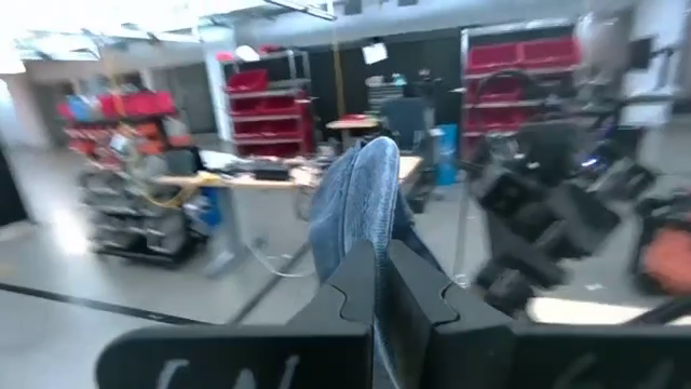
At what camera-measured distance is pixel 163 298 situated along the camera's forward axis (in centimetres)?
252.8

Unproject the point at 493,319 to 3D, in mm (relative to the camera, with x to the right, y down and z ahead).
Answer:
(25, 21, 60)

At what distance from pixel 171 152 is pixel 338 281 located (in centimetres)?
291.3

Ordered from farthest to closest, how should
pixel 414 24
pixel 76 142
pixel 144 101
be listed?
pixel 414 24
pixel 76 142
pixel 144 101

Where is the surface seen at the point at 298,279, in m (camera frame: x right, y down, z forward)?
(-0.377, 0.615, 2.635)

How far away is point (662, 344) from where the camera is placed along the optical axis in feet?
0.11

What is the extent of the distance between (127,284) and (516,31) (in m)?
4.86

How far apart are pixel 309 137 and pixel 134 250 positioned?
300.8 centimetres

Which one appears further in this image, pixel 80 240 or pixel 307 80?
pixel 307 80

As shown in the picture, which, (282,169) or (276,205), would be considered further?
(276,205)

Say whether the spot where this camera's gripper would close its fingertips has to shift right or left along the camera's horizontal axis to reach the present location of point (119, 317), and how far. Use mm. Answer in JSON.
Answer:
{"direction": "left", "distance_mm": 1551}

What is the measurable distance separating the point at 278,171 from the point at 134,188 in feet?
4.55

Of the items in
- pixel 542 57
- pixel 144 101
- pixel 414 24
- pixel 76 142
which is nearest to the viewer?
pixel 144 101

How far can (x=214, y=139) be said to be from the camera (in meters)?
5.73

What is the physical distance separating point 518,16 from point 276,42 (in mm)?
3329

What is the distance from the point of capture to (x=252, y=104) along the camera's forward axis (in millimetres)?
5418

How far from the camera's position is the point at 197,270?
9.520ft

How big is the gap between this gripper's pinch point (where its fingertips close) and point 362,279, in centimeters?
3.3

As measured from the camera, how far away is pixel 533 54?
4.06 metres

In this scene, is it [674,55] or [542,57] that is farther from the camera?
[542,57]

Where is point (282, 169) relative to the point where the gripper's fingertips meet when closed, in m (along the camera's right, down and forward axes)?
(-0.440, -0.205, 2.166)

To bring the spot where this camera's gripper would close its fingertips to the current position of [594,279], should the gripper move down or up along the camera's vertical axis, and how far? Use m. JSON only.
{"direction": "down", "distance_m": 0.531}

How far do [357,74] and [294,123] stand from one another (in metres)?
1.20

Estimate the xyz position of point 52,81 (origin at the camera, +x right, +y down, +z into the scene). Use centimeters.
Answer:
(-406.3, -159.2, 474.0)

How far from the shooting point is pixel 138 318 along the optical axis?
230.8 cm

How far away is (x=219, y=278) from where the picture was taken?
275.6cm

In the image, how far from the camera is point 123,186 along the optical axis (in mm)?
2858
